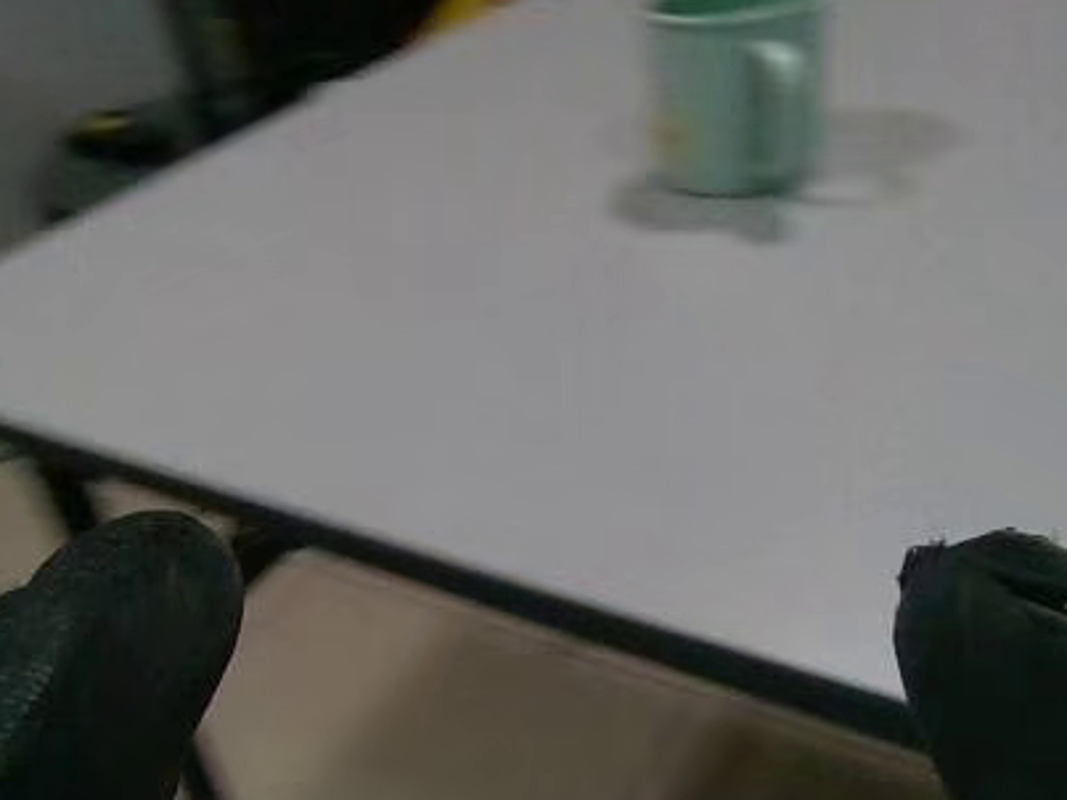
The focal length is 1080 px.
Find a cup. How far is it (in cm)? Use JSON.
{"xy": [732, 41], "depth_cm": 43.0}
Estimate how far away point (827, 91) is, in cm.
57.4
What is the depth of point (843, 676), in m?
0.257
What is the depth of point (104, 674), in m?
0.073
